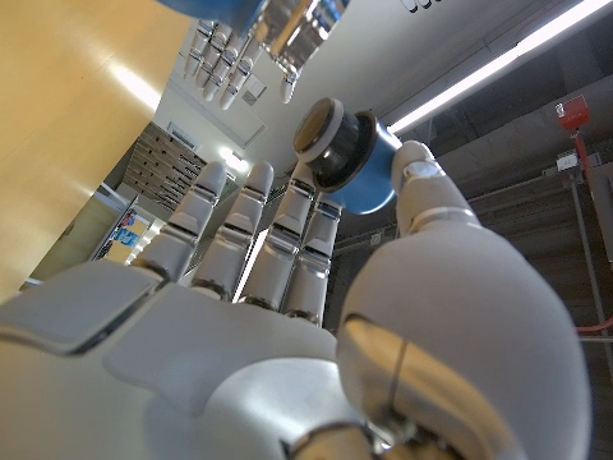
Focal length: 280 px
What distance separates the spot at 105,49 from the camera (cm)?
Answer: 55.3 centimetres
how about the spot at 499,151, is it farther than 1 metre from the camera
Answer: Yes
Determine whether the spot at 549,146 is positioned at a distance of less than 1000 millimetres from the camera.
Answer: No
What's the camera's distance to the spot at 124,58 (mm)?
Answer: 656 millimetres
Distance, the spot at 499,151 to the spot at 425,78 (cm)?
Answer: 150.1 centimetres
